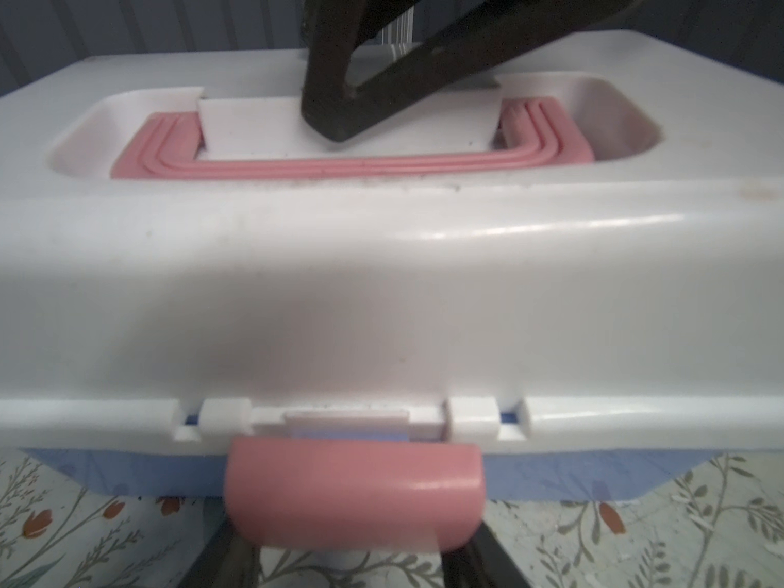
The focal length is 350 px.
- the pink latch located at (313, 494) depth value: 6.4 cm
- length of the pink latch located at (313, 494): 4.8 cm
